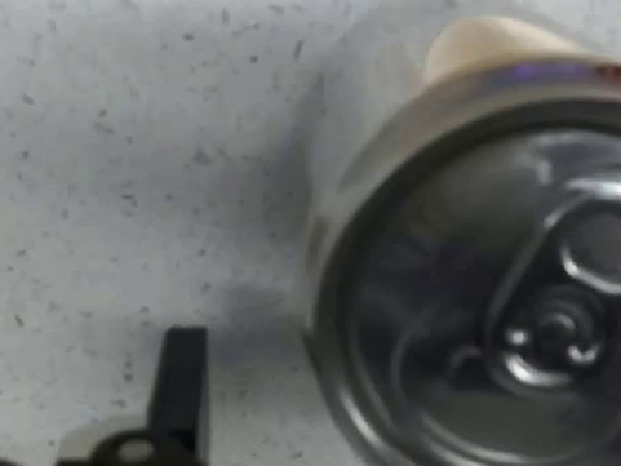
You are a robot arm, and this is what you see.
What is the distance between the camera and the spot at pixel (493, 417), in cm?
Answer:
About 13.1 cm.
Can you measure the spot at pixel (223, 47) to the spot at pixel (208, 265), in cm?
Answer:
Approximately 5.0 cm.
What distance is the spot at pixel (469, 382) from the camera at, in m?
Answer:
It's 0.131 m away.
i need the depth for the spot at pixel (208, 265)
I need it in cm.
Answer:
That's 21.6 cm.
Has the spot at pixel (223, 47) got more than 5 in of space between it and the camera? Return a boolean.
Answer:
true
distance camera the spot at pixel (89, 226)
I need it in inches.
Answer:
About 8.4 in from the camera.
